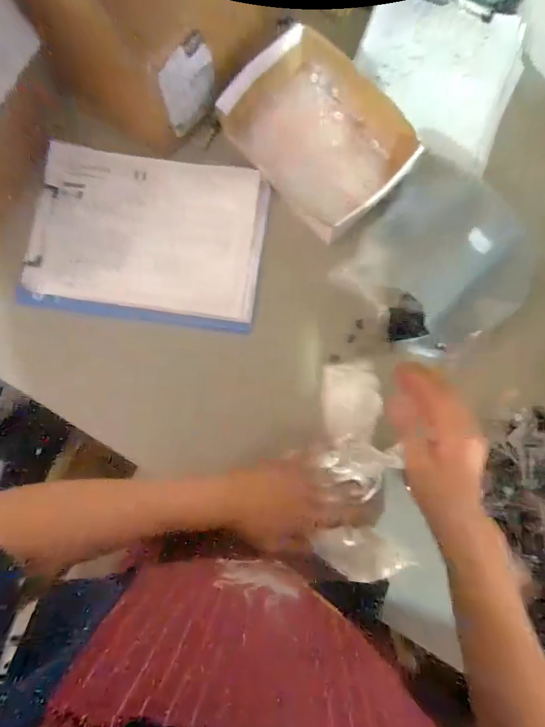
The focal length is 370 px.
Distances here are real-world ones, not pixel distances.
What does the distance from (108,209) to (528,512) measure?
679mm

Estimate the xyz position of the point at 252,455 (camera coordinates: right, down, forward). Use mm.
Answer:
(-27, 125, 507)

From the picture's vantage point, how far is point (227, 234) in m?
0.516

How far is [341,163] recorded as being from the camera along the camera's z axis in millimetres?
525

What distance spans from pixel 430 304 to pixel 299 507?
1.009 ft

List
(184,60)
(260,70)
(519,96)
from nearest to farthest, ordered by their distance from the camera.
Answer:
(184,60) → (260,70) → (519,96)

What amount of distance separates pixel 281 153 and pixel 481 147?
0.290 meters

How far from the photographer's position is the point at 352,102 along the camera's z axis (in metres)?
0.501

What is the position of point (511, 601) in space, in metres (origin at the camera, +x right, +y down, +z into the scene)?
(0.201, 0.200, 0.314)

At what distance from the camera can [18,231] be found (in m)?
0.481

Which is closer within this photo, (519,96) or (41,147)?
(41,147)

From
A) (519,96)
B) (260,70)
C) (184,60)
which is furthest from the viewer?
(519,96)

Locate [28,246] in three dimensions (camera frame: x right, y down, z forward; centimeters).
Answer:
(-31.9, -15.3, 48.8)

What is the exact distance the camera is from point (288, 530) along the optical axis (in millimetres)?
454

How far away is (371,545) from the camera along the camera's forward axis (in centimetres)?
44.1

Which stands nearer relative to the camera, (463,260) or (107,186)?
(463,260)

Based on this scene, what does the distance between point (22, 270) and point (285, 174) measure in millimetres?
375

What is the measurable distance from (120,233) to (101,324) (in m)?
0.136

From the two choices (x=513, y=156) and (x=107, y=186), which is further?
(x=513, y=156)

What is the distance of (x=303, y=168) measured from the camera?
0.532m

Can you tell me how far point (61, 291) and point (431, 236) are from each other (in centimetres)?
49.6

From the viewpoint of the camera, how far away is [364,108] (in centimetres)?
50.1

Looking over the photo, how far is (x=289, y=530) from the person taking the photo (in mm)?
453
